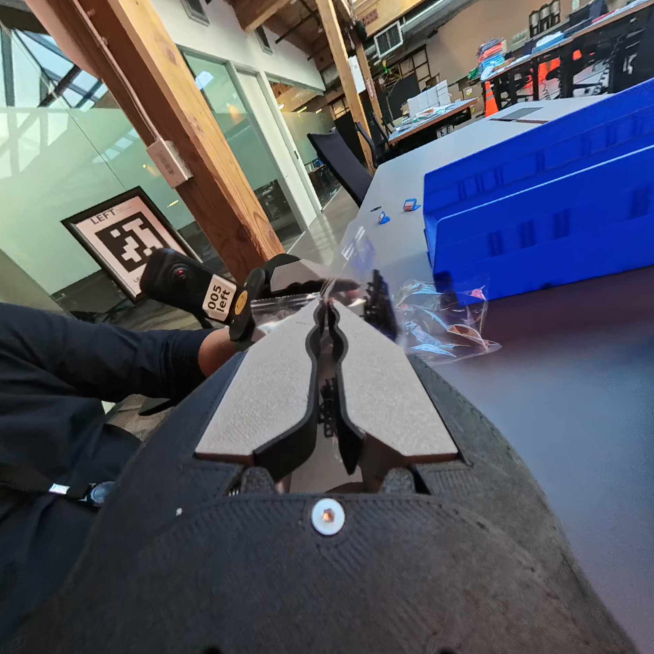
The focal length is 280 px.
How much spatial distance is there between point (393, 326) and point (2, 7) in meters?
3.12

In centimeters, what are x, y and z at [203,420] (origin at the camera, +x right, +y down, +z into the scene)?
(-3.2, 2.4, 7.2)

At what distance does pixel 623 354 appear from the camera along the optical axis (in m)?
0.19

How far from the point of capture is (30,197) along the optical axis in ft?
5.08

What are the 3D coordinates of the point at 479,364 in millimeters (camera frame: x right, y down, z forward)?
(126, 32, 229)

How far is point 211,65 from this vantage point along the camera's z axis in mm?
3438

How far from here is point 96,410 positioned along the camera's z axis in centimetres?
38.2

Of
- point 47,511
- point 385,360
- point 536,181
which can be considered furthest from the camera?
point 536,181

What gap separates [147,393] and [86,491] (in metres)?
0.16

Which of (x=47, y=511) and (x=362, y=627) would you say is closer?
(x=362, y=627)

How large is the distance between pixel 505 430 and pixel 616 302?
0.15 metres

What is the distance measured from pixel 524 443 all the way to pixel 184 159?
1059mm

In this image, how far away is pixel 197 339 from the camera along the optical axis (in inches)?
17.14

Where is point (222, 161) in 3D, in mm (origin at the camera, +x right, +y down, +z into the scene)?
(-344, -536, 896)

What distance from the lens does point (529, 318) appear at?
245 mm

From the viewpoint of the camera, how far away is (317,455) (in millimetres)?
225

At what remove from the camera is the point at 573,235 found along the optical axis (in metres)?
0.23

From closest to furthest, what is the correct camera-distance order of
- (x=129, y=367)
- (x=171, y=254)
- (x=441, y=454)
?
(x=441, y=454) → (x=171, y=254) → (x=129, y=367)

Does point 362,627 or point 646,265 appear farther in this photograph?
point 646,265

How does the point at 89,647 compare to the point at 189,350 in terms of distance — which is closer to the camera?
the point at 89,647

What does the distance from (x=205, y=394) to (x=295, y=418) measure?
28 millimetres

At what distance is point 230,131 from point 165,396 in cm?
416.0

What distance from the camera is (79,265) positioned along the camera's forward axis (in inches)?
66.16
